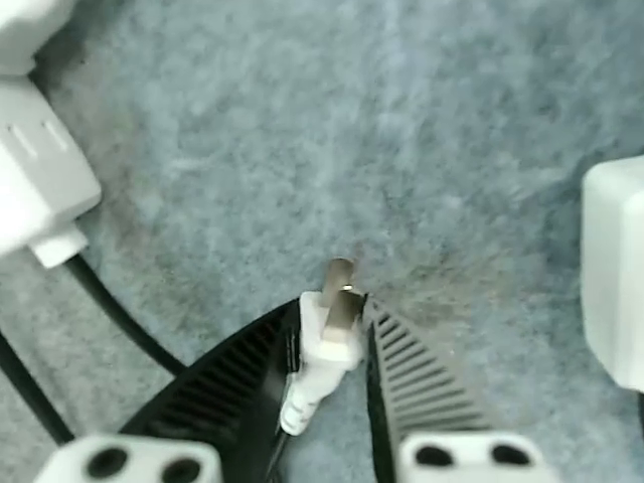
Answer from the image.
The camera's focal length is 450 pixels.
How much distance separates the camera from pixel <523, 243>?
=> 103 mm.
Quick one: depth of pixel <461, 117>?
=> 94 mm or so.
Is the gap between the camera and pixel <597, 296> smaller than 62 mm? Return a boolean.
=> False
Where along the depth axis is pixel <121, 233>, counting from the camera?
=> Close to 116 mm.
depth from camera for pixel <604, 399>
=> It's 116 mm away.
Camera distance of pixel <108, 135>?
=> Close to 106 mm.
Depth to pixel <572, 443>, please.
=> I'd estimate 123 mm.
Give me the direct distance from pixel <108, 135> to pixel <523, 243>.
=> Straight line: 99 mm.
